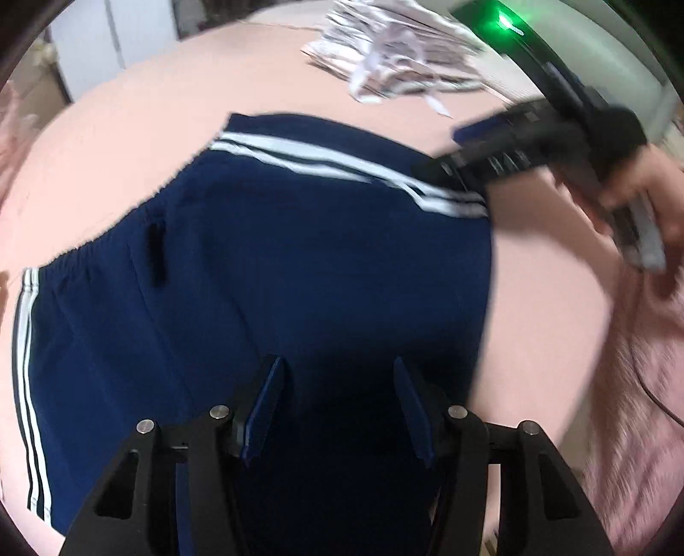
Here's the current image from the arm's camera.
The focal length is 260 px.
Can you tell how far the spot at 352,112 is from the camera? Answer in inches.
roughly 8.0 in

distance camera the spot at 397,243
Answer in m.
roughly 0.155 m

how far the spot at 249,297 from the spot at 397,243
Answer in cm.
roughly 9.2 cm

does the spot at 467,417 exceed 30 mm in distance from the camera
yes

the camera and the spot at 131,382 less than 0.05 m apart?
no

